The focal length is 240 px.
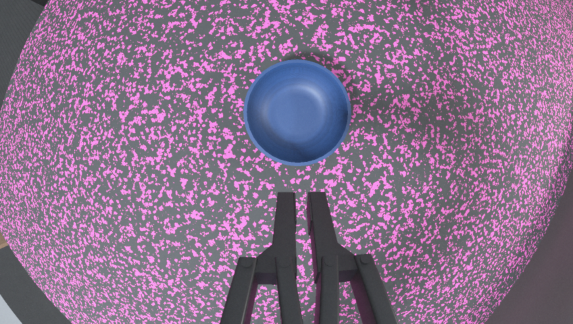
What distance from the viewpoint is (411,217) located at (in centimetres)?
24.7

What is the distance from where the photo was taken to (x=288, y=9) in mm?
222

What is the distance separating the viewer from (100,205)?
241mm

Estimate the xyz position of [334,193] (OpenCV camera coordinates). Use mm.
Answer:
(49, 32, 243)

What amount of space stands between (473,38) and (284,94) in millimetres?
268

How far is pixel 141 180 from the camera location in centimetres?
23.9

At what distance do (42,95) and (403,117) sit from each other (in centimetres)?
49.6

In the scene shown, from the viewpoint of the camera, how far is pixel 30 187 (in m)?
0.238

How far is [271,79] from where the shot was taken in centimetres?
21.4

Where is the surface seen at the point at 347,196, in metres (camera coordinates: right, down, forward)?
(0.063, 0.035, 0.243)

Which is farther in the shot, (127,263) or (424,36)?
(127,263)

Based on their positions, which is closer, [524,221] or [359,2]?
[359,2]

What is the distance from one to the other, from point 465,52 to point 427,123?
12.0cm

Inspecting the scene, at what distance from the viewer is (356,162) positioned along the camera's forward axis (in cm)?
24.0

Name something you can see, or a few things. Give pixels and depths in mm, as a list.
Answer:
- bowl [296,113]: 230 mm

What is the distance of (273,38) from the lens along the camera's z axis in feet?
0.740

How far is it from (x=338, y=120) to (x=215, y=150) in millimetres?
123
